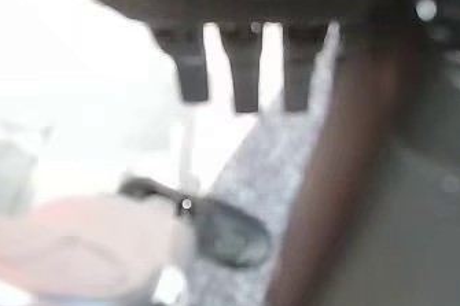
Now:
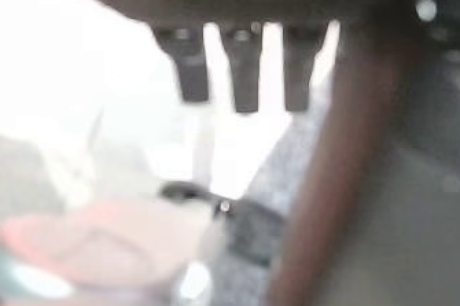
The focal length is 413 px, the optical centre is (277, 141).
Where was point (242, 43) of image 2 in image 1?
on the gripper
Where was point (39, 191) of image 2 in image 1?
out of view
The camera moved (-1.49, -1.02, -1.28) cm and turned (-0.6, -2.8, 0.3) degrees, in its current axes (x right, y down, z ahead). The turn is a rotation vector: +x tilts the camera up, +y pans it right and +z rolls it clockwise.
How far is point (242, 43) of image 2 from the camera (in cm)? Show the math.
In image 1: it moves with the camera, so can't triangulate
Depth by eye ≈ 12.6 cm
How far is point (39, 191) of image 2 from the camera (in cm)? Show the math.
In image 1: out of view, so can't triangulate
Depth by eye ≈ 49.6 cm
